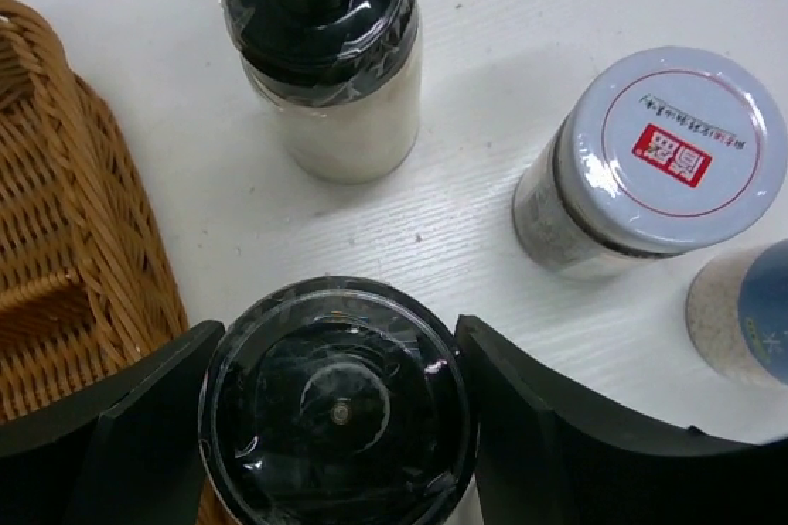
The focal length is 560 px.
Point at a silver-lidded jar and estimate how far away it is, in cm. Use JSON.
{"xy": [661, 149], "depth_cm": 16.0}
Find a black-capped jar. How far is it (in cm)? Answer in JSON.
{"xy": [337, 416], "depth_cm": 10.8}
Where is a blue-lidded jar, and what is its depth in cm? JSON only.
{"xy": [760, 310], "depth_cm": 19.1}
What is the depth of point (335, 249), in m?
0.261
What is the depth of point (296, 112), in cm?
18.4
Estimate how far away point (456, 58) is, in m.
0.269
